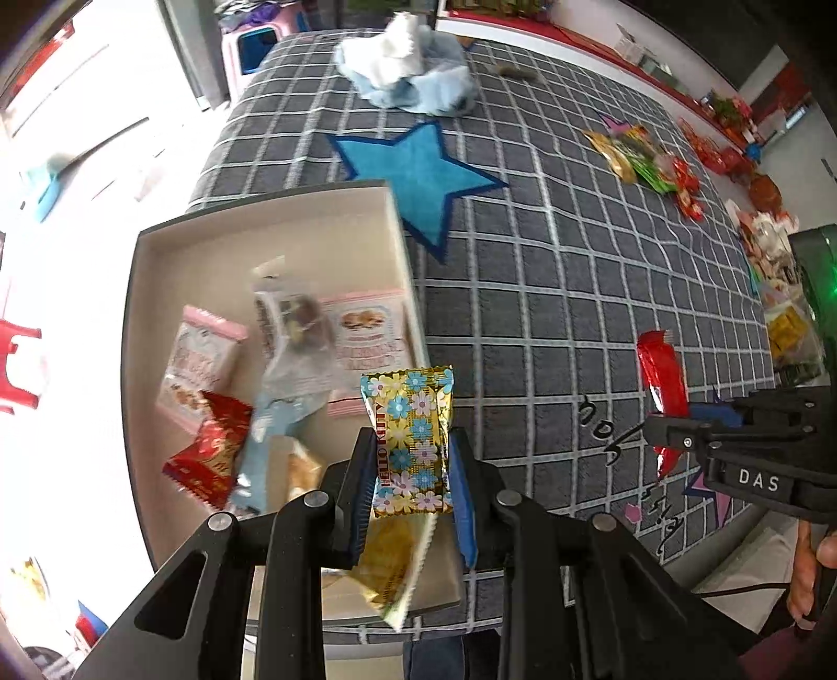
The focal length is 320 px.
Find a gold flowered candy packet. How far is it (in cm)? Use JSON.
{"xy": [408, 405], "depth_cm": 12.0}
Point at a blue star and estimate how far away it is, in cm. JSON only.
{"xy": [425, 180], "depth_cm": 27.6}
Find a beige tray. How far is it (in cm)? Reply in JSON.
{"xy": [338, 237], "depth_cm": 23.9}
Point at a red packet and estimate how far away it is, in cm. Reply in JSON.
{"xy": [219, 430], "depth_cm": 19.0}
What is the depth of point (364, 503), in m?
0.083
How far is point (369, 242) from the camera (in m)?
0.243
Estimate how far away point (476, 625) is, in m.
0.197
